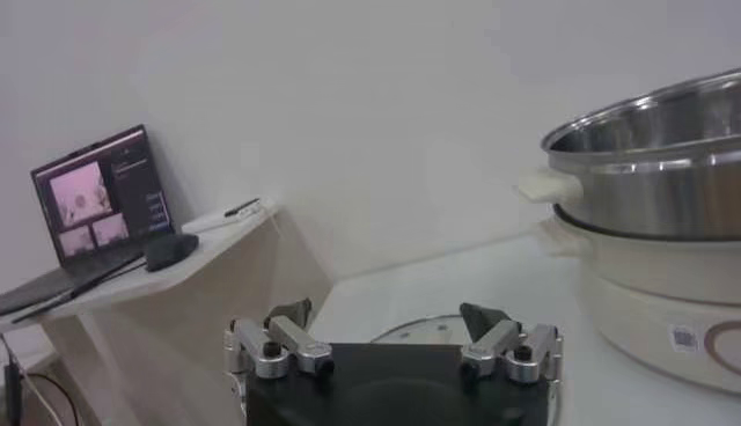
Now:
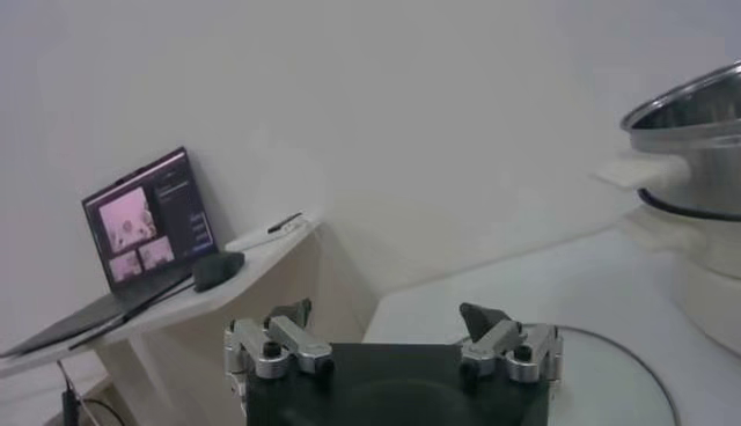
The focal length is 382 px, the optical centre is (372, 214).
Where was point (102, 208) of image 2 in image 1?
[53, 181]
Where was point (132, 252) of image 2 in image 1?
[84, 228]
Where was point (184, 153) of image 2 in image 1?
[143, 131]
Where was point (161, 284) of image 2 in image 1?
[113, 261]
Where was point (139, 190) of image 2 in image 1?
[94, 165]
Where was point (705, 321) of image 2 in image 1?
[596, 317]
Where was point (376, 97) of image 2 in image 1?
[338, 92]
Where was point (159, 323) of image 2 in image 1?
[108, 300]
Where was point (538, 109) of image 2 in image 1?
[487, 116]
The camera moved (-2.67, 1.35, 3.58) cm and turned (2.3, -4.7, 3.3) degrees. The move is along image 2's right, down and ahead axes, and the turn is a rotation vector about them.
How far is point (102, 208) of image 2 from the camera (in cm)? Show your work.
Match in image 1: (53, 181)
Lens distortion: small
Corrected for the turn = (53, 181) rotated by (-2.3, 4.7, -3.3) degrees = (103, 214)
Shift in y = 214 - 208 = 6 px, too small to triangulate
Depth by eye ≈ 93.2 cm
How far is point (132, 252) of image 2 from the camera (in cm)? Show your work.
Match in image 1: (84, 228)
Lens distortion: small
Corrected for the turn = (84, 228) rotated by (-2.3, 4.7, -3.3) degrees = (131, 257)
Shift in y = 257 - 252 = 5 px, too small to triangulate
Depth by eye ≈ 91.7 cm
